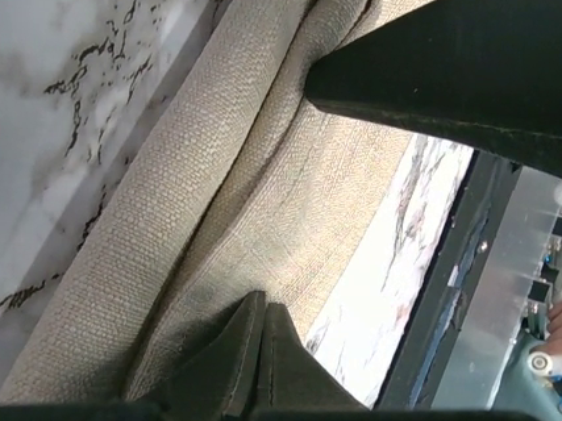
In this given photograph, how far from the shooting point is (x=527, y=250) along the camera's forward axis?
2.083ft

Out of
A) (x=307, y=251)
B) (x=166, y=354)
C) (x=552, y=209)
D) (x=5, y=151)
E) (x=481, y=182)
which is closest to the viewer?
(x=5, y=151)

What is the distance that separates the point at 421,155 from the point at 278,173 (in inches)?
5.56

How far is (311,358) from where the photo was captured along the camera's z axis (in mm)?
96

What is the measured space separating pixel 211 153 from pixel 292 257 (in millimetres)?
47

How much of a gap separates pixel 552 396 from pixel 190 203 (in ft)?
3.143

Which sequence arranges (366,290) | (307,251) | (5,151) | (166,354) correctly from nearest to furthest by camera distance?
(5,151) < (166,354) < (307,251) < (366,290)

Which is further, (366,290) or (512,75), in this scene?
(366,290)

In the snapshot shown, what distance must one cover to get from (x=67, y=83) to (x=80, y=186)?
19mm

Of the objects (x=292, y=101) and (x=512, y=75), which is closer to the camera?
(x=512, y=75)

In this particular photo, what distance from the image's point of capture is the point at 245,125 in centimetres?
11.8

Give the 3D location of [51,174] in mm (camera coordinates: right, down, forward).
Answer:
(-41, -6, 94)

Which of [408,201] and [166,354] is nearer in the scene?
[166,354]

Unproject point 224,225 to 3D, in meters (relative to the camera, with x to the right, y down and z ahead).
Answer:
(-0.013, 0.004, 0.122)

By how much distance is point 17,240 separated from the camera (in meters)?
0.092

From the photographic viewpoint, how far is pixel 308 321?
0.539ft

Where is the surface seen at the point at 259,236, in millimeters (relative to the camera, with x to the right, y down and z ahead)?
(-5, 7, 130)

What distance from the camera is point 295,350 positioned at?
0.328 feet

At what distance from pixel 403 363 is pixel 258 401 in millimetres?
269

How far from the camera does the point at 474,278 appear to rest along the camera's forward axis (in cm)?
41.6

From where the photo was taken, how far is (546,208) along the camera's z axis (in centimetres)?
67.6

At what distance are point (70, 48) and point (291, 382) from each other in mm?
69

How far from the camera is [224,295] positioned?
0.424 ft
